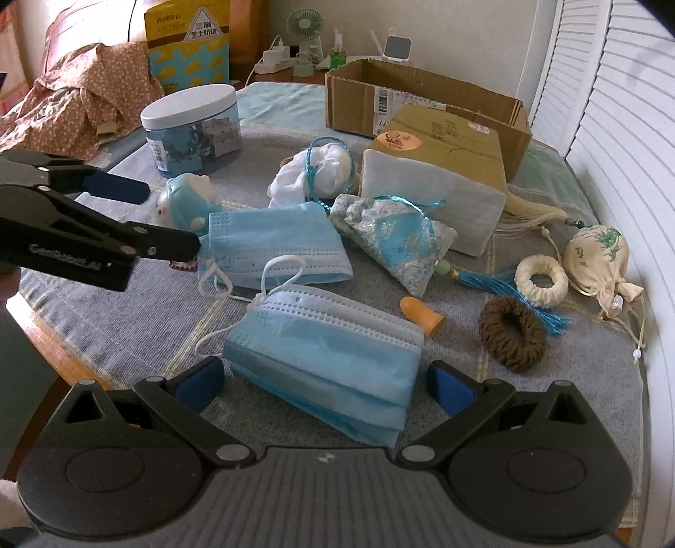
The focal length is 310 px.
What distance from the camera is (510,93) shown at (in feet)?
2.364

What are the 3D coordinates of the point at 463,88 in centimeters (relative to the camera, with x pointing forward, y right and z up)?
(32.8, 18.1, 26.7)

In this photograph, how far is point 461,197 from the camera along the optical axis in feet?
0.585

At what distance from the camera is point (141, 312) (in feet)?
0.565

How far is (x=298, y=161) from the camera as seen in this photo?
0.222m

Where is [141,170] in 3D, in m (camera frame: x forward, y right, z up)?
(0.290, -0.208, 0.132)

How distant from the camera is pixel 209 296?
0.593 ft

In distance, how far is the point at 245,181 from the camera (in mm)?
264

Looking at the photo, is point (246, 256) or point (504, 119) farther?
point (504, 119)

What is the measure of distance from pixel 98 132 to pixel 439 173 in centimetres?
77.3

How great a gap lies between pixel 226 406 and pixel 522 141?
0.331 metres

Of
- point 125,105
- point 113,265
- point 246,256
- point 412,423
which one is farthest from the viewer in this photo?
point 125,105

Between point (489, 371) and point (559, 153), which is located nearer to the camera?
point (489, 371)

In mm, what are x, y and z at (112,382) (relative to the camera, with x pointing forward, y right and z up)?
(140, -120, -52)

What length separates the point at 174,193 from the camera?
18.0 centimetres

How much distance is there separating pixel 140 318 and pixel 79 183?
0.105 m

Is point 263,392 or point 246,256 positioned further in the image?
point 246,256

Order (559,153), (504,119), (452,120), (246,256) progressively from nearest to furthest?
(246,256)
(452,120)
(504,119)
(559,153)

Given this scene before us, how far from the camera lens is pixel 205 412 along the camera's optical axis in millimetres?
134

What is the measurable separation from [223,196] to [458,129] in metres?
0.204

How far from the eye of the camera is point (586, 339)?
159mm

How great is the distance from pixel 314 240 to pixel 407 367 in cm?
8.7

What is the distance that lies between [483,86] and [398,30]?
31.7cm
